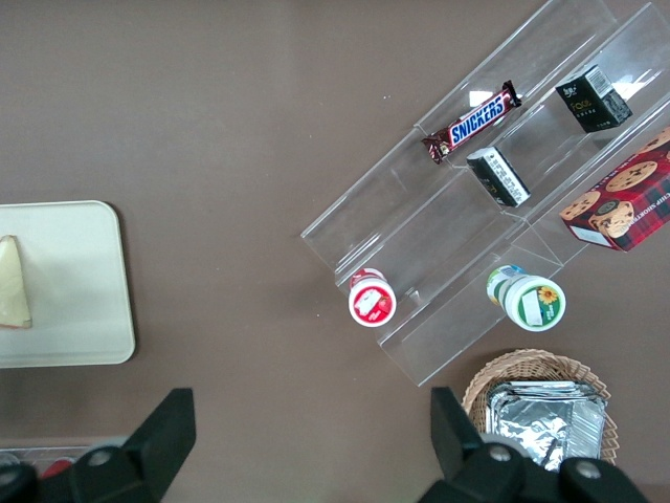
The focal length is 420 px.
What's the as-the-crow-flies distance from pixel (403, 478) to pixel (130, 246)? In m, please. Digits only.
0.57
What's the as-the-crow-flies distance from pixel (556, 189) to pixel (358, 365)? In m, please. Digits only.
0.38
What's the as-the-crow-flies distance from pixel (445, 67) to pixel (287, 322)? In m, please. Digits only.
0.44
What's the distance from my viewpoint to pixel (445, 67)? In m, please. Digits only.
0.58
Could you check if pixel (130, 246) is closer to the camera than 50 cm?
No.
